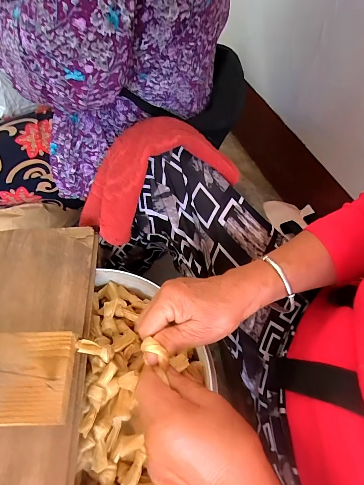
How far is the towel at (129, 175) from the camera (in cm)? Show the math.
Edge pixels: (80, 226), (218, 150)
True size: about 22.4 cm
Size in pixels = sqrt((218 - 80)^2 + (226 - 150)^2) = 158 px
Focal length: about 300 px
Depth = focal length * true size / size in pixels = 300 * 22.4 / 158 = 42.5 cm
